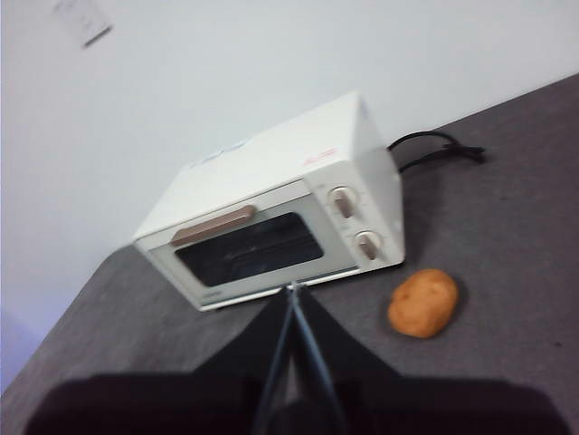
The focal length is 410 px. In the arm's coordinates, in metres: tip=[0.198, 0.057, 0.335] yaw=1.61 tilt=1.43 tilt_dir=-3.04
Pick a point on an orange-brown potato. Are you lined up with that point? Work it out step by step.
Orange-brown potato: pixel (422, 304)
Where the gripper would land if lowered vertically: below the image
Gap right in the image ~ 0.033 m
Gap up in the image ~ 0.246 m
Image right, in the arm's axes = (cos(yaw), sin(yaw)) = (cos(1.61), sin(1.61)) = (-0.039, 0.999)
Image up, in the arm's axes = (-sin(yaw), cos(yaw)) = (-0.999, -0.039)
Move = gap right * image right + gap up * image up = 0.033 * (-0.039, 0.999) + 0.246 * (-0.999, -0.039) = (-0.247, 0.023) m
Goal = tip + move = (0.198, 0.057) + (-0.247, 0.023) = (-0.049, 0.080) m
Distance to move = sqrt((-0.247)**2 + 0.023**2) = 0.248 m
Lined up (within 0.02 m)? 0.248 >= 0.02, so no
